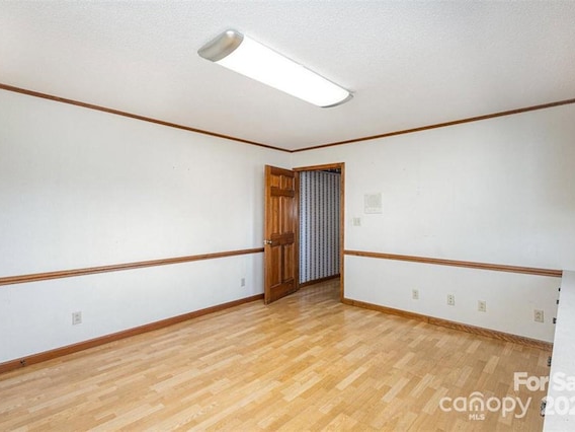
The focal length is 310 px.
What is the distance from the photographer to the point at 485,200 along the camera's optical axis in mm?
3326

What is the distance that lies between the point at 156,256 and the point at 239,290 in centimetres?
136

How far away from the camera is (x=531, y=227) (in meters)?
3.05

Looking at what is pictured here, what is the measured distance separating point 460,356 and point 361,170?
252 cm

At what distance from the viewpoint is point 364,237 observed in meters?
4.37

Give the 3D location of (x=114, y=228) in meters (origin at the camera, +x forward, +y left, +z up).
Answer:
(3.33, 1.81, -0.13)

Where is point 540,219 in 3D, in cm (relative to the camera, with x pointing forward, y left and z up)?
(300, -248, -3)

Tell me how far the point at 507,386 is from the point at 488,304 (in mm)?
1117

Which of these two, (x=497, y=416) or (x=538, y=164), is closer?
(x=497, y=416)

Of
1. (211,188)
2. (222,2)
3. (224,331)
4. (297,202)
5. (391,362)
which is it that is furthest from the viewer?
(297,202)

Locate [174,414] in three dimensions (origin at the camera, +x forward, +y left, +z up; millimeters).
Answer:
(2104, 751, -1321)

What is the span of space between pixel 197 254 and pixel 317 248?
8.47 ft

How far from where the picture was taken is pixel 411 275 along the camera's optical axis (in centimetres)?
389

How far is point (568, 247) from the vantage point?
2.86m

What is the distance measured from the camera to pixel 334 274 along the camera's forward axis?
6393 millimetres

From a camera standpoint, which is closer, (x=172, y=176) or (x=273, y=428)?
(x=273, y=428)

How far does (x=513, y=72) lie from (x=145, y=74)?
278cm

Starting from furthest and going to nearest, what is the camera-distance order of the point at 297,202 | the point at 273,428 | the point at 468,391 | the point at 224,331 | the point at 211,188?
the point at 297,202, the point at 211,188, the point at 224,331, the point at 468,391, the point at 273,428

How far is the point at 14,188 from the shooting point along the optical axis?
2.74 m

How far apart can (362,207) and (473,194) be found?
139cm

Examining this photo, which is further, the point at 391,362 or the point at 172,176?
the point at 172,176

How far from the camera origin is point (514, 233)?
3153 millimetres

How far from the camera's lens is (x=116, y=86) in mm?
2669
